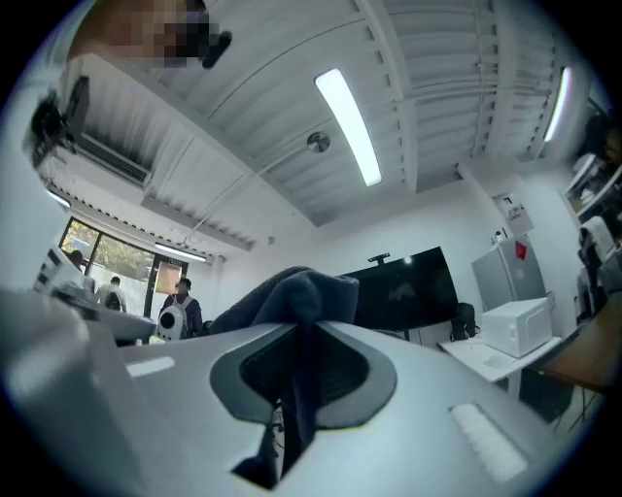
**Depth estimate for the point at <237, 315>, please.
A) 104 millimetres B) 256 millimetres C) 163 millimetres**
A

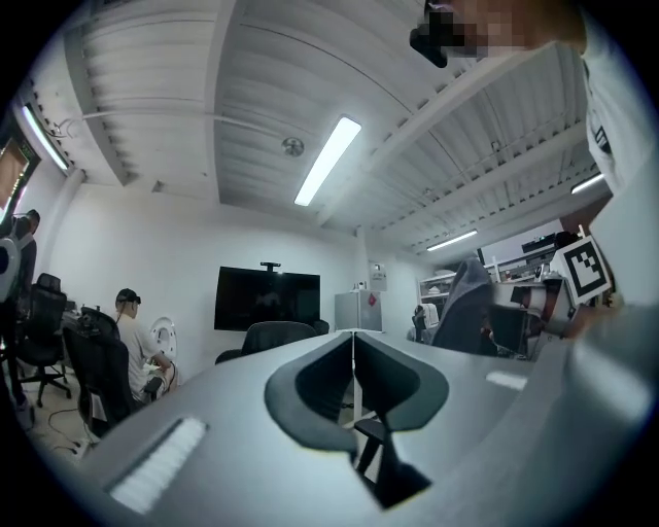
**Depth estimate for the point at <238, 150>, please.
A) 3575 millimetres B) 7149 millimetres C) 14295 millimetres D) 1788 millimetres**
D

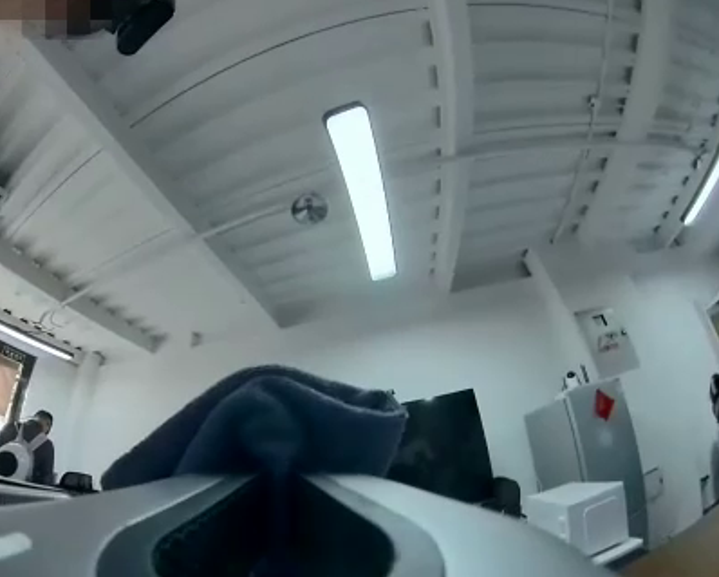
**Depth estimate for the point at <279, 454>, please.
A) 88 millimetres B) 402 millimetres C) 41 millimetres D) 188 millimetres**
A

